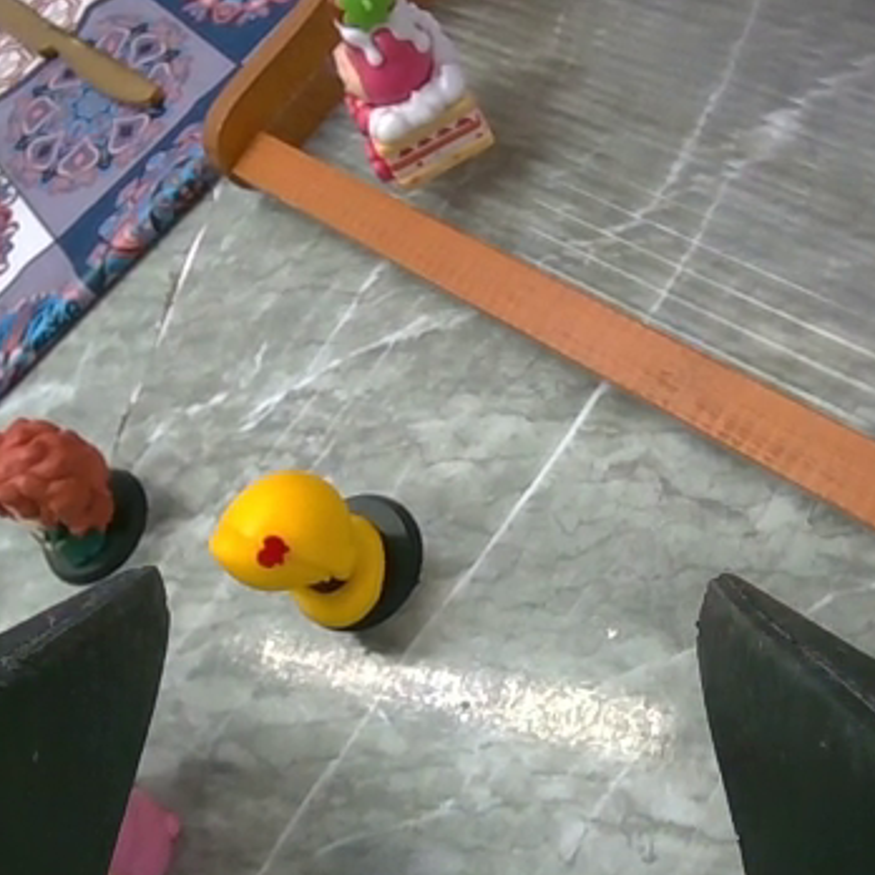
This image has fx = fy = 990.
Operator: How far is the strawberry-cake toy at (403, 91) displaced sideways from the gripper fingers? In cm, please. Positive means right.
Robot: -1.5
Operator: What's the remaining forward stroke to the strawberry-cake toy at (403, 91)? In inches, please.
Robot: 8.7
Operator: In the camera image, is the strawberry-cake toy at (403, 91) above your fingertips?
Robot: yes
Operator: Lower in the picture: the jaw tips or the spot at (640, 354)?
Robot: the jaw tips
